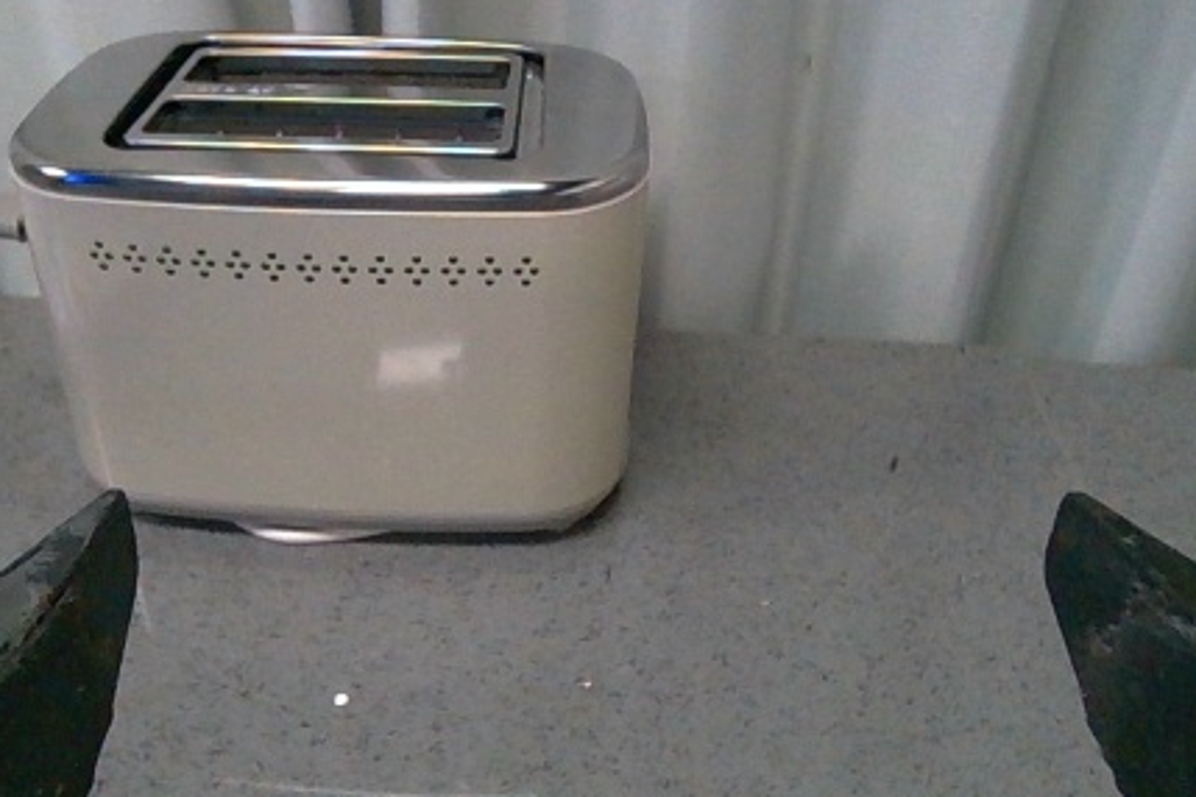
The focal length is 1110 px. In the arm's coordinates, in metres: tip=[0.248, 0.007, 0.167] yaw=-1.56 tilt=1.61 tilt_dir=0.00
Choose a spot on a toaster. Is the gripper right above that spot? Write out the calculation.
Toaster: pixel (338, 288)
Spot straight below the gripper: below the picture
Gap right in the picture ~ -0.063 m
Gap up in the picture ~ 0.286 m
Picture right, in the arm's axes = (cos(yaw), sin(yaw)) = (cos(-1.56), sin(-1.56)) = (0.011, -1.000)
Picture up, in the arm's axes = (-sin(yaw), cos(yaw)) = (1.000, 0.011)
Move = gap right * picture right + gap up * picture up = -0.063 * (0.011, -1.000) + 0.286 * (1.000, 0.011) = (0.285, 0.066) m
Target = tip + move = (0.248, 0.007) + (0.285, 0.066) = (0.533, 0.073) m
Length of the move = sqrt(0.285**2 + 0.066**2) = 0.293 m
Lined up (within 0.02 m)? 0.293 >= 0.02, so no
